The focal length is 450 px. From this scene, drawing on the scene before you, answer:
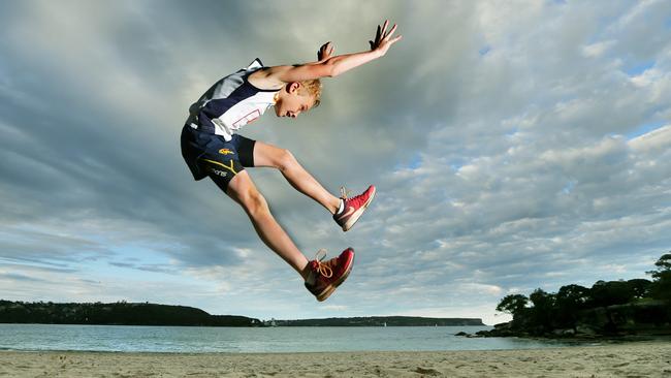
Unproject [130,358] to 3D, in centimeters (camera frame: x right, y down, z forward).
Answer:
(-1140, 945, 2477)

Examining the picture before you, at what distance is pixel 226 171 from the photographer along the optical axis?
12.1 ft

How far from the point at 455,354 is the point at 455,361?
338 inches

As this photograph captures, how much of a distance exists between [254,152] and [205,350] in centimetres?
4436

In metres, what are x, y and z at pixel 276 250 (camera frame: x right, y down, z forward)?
(-0.50, 0.52, 3.78)

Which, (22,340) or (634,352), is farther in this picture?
(22,340)

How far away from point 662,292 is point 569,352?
47.7m

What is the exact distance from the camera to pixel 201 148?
373 centimetres

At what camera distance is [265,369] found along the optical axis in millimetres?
16688

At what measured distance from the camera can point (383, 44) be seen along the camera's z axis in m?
3.78

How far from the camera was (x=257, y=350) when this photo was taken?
153ft

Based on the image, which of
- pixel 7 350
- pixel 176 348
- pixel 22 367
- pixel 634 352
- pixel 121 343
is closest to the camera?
pixel 22 367

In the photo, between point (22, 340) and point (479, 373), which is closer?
point (479, 373)

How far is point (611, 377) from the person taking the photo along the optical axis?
873 cm

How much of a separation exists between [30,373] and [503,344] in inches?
2250

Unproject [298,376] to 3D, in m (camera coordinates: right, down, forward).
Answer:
(-0.87, 4.47, 10.62)

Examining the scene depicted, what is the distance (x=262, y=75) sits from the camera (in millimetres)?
3566

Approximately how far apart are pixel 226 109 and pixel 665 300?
230 feet

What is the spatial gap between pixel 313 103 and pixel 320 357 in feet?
79.7

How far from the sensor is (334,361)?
2084cm

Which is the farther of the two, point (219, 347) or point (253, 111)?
point (219, 347)

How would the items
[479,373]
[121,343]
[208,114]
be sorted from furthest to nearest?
[121,343] → [479,373] → [208,114]

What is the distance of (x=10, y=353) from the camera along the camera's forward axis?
24.8m
